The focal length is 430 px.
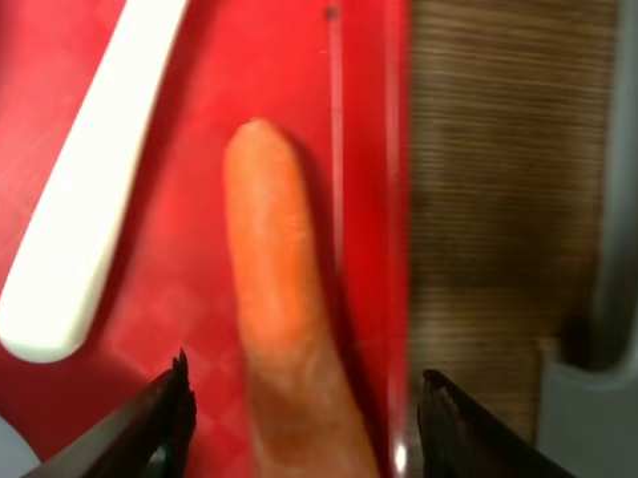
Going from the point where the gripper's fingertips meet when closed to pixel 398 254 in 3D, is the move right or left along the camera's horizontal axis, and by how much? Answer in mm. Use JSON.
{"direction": "right", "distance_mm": 25}

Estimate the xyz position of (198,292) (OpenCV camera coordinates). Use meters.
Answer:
(-0.034, 0.015, 0.122)

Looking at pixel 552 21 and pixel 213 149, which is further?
pixel 552 21

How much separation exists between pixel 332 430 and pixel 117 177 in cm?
8.3

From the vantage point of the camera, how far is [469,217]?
0.462ft

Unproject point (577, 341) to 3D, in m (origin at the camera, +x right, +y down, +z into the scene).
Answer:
(0.092, 0.037, 0.155)

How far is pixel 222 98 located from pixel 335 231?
0.161 feet

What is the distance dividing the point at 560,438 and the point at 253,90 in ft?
0.48

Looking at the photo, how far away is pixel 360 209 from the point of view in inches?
4.86

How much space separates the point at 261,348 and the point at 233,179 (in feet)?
0.14

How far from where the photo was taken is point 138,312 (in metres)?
0.12

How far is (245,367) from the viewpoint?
0.11 meters

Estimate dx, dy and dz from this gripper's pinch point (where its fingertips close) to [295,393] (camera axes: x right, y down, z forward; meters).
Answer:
(-0.002, 0.004, 0.010)

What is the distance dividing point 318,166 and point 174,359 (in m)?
0.07

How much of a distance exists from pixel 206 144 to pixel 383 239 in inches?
2.18

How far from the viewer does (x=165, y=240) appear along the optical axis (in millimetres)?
118

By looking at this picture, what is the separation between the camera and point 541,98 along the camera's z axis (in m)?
0.14

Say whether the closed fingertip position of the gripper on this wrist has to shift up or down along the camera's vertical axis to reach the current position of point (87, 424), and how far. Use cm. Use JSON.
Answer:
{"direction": "down", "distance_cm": 1.8}

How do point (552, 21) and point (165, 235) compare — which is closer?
point (165, 235)

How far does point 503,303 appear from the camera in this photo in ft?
0.48

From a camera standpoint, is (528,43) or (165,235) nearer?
(165,235)

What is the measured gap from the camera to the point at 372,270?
122 millimetres

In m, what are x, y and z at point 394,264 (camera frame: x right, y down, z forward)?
(0.020, 0.007, 0.119)

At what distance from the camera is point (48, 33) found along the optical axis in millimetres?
107

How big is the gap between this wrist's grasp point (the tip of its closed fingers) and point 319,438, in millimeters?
18
